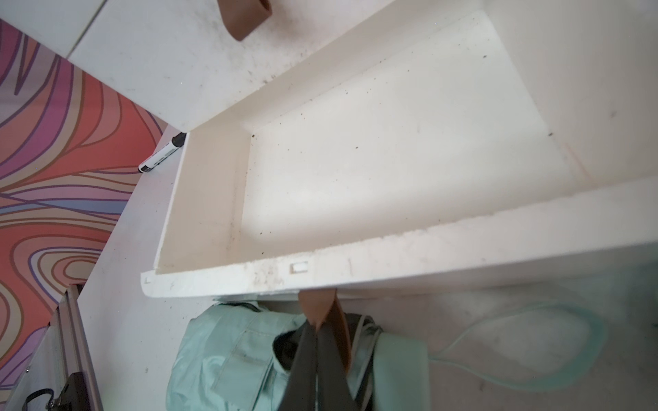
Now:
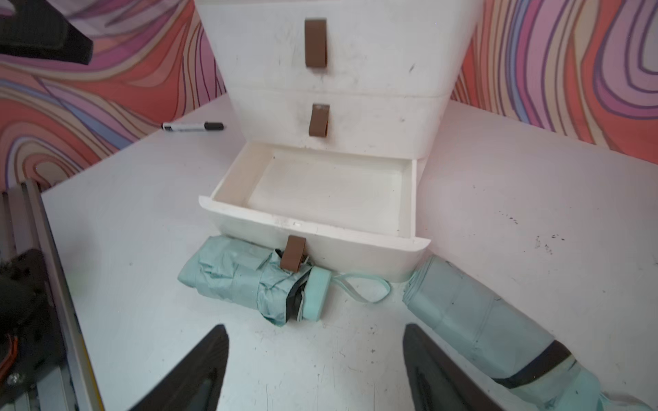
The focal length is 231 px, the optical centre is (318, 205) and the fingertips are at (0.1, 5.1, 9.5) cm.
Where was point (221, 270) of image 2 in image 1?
[203, 404]
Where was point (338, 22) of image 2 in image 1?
out of view
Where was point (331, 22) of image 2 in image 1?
out of view
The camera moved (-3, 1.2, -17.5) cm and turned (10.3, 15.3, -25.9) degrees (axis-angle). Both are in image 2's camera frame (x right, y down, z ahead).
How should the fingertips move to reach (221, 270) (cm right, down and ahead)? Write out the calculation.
Match in image 1: (203, 404)
Lens distortion: small
Corrected for the turn = (203, 404) rotated by (-10.3, -15.3, 25.9) degrees = (-66, 437)
Shift in x = -66 - 221 = -287 px
Pixels from centre = -66 - 318 = -384 px
Depth = (focal length · move right - pixels from centre · move ahead) / shift = (231 · (-3) - (-384) · (-17.5)) / (-287) = (-693 - 6720) / (-287) = -7413 / (-287) = 25.8 cm
Right of the camera ≈ -10.8 cm
Down from the camera ≈ 6.8 cm
Offset = (right, down, depth) - fingertips = (-10.8, 6.8, 25.8) - (0.1, 5.1, 9.5) = (-10.9, 1.7, 16.3) cm
Would closing now pinch that exact spot? no
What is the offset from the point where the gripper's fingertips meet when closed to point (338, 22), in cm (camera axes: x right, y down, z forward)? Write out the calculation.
Match in image 1: out of view, so can't triangulate
Estimated depth ≈ 22.0 cm
Right of the camera ≈ 2.0 cm
Down from the camera ≈ -16.3 cm
Offset = (right, down, depth) - fingertips = (2.0, -16.3, 22.0) - (0.1, 5.1, 9.5) = (1.9, -21.4, 12.5) cm
Would closing now pinch that exact spot? no
